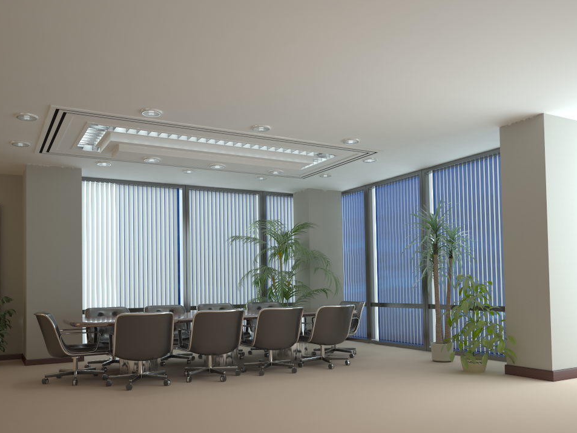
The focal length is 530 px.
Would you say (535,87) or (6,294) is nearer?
(535,87)

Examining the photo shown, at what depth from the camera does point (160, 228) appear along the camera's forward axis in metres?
9.87

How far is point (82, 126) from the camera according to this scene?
639 centimetres

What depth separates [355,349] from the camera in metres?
8.44

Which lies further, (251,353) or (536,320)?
(251,353)

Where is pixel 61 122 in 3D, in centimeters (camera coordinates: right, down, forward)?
(-260, -107, 622)

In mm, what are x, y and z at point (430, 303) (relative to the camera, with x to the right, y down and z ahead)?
(2365, 1438, 8794)

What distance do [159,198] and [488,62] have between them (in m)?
6.62

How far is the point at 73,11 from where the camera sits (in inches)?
151

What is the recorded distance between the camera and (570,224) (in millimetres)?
6302

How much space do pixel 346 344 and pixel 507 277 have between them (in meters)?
4.14

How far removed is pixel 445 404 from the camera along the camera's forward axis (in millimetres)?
4817

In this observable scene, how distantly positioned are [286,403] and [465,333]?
2.67 m

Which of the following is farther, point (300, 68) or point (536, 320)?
point (536, 320)

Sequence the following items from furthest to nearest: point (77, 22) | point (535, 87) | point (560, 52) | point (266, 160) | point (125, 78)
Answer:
point (266, 160)
point (535, 87)
point (125, 78)
point (560, 52)
point (77, 22)

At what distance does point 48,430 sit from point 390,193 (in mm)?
7342

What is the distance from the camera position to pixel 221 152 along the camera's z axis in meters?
7.36

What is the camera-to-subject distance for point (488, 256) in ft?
26.1

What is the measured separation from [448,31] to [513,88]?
1590mm

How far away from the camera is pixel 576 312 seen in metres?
6.19

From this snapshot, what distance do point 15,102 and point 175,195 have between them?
15.1 feet

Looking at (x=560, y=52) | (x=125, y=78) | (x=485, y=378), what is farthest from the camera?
(x=485, y=378)

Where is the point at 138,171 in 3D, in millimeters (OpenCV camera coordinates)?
(-2444, -735, 8818)
